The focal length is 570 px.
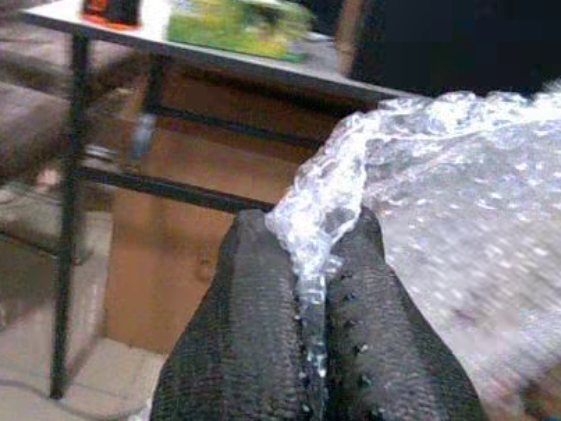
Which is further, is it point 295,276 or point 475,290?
point 475,290

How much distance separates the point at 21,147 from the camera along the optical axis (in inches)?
39.40

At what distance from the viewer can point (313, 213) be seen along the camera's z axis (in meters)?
0.087

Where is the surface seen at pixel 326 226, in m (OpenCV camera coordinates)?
(0.007, 0.002, 0.085)

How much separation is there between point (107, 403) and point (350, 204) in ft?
3.517

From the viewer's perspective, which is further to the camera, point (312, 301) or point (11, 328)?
point (11, 328)

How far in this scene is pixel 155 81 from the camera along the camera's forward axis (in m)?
0.843

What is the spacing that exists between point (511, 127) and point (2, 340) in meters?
1.176

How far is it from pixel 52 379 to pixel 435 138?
103.2 centimetres

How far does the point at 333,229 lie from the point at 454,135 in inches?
2.46

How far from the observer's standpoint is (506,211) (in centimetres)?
14.0

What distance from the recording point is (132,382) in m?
1.098

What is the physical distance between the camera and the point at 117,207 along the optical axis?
1.030 m

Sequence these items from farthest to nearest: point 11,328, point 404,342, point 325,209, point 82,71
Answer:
1. point 11,328
2. point 82,71
3. point 325,209
4. point 404,342

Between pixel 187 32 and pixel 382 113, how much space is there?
0.648m

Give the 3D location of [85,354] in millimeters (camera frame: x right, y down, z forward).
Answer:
(-395, 291, 1129)

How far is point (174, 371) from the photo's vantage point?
0.210ft

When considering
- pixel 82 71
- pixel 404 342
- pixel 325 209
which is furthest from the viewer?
pixel 82 71

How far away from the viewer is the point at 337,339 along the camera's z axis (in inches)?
2.64

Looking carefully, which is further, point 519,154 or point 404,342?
point 519,154

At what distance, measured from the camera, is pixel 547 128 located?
0.461ft

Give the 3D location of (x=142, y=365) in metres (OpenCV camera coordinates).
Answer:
(-0.281, 0.315, 1.141)

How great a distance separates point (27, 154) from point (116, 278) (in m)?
0.293
